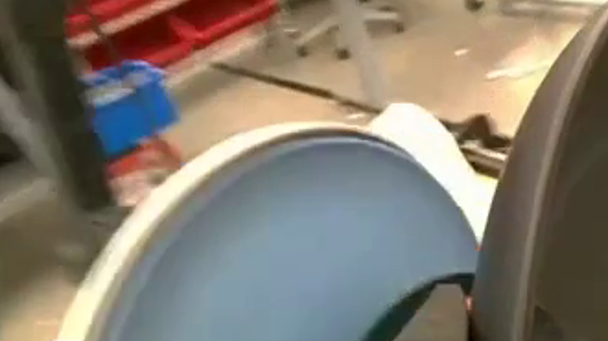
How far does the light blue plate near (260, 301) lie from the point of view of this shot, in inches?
Roughly 13.0 in from the viewpoint.
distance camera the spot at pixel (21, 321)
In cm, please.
221.6 cm, roughly.
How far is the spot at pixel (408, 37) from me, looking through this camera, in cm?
319.8 cm from the camera.
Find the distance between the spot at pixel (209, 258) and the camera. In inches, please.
Its depth is about 12.5 in.
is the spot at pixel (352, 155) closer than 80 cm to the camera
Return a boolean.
true
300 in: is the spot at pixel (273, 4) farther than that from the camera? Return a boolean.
false
